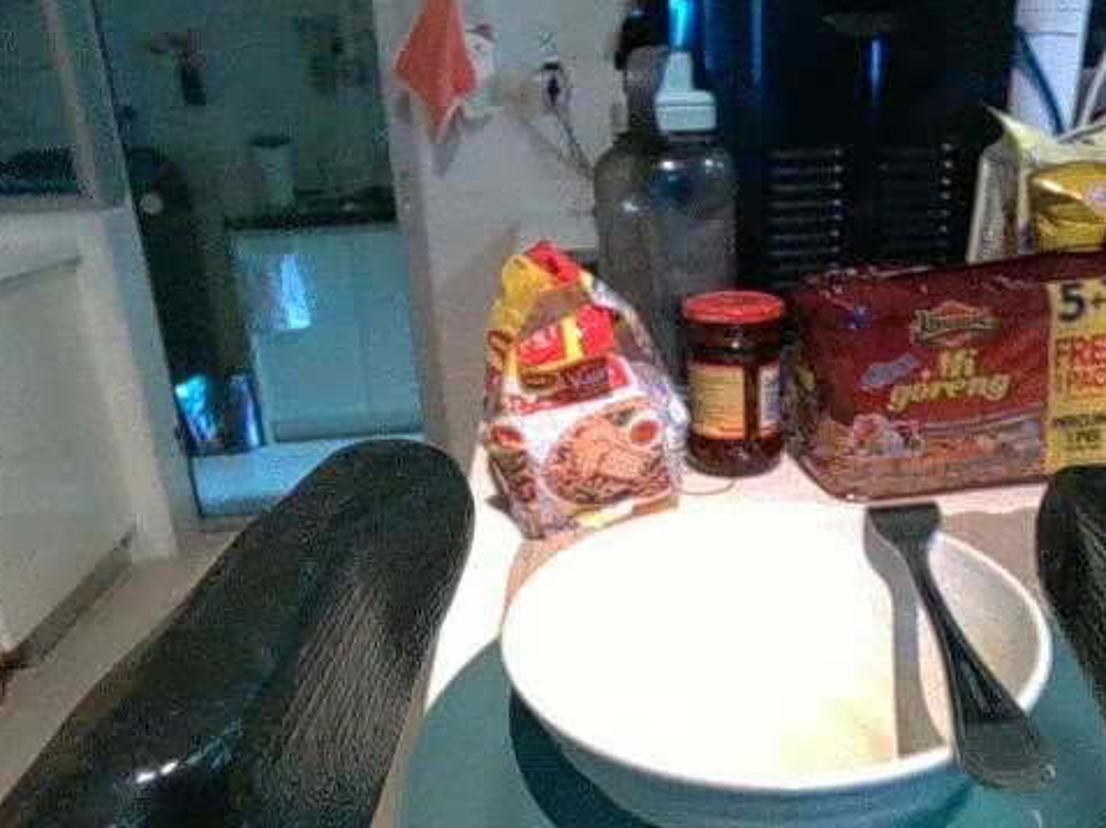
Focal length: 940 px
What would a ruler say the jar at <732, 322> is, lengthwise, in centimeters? 11.5 cm
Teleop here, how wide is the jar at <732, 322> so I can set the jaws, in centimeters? 5.5 cm
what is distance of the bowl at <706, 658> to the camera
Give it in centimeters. 34.4 cm
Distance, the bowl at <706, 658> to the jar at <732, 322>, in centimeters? 26.8 cm
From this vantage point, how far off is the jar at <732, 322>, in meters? 0.571 m
